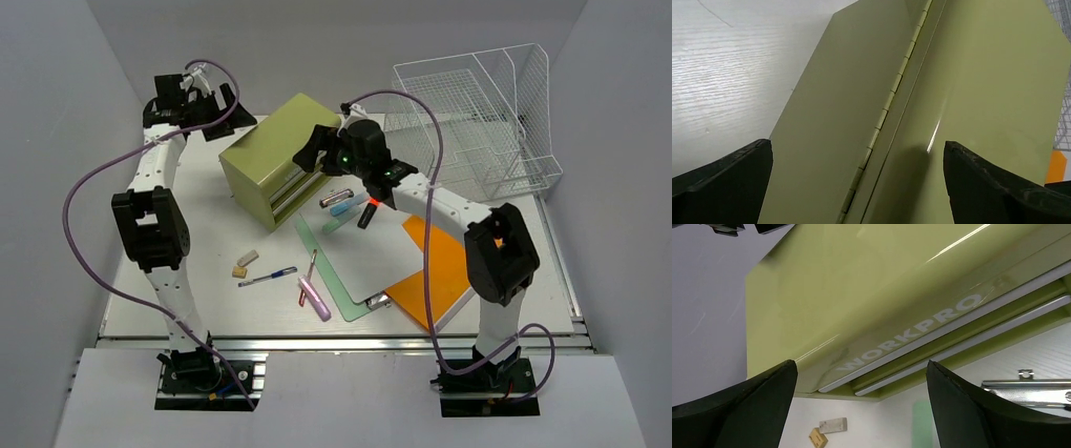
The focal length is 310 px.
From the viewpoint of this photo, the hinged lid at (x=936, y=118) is 16.1 centimetres away.
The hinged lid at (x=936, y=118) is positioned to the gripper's right.
